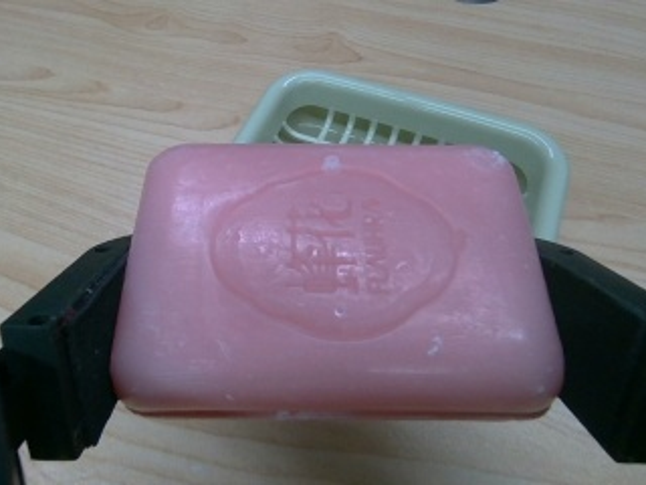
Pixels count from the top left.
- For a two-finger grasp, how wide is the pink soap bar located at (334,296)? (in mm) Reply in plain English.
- The real-world width of the pink soap bar located at (334,296) is close to 48 millimetres.
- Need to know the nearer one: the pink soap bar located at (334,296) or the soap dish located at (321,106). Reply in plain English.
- Of the pink soap bar located at (334,296) and the soap dish located at (321,106), the one in front from the camera's view is the pink soap bar.
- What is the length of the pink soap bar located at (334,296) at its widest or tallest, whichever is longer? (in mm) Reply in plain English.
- The true length of the pink soap bar located at (334,296), not its pixel size, is 72 millimetres.
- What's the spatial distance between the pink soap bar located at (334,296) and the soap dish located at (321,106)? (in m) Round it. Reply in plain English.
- The distance of the pink soap bar located at (334,296) from the soap dish located at (321,106) is about 0.14 metres.
